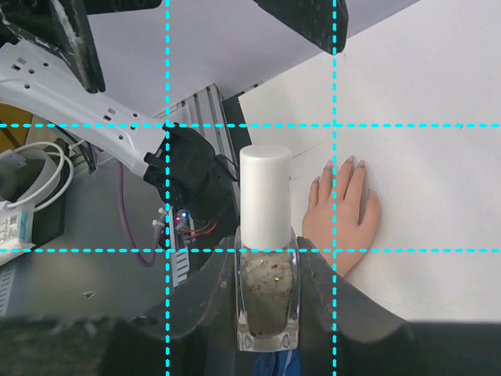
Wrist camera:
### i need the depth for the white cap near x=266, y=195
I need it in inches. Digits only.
4.5

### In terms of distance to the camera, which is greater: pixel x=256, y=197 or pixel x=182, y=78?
pixel x=182, y=78

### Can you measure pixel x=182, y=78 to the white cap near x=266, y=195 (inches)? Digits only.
28.3

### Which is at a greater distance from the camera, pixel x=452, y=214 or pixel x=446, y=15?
pixel x=446, y=15

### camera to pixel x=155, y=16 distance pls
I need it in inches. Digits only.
27.1

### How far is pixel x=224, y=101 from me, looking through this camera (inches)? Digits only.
30.4

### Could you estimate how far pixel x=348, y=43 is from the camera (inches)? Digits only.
27.2

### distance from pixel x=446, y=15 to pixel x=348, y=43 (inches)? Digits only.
6.4

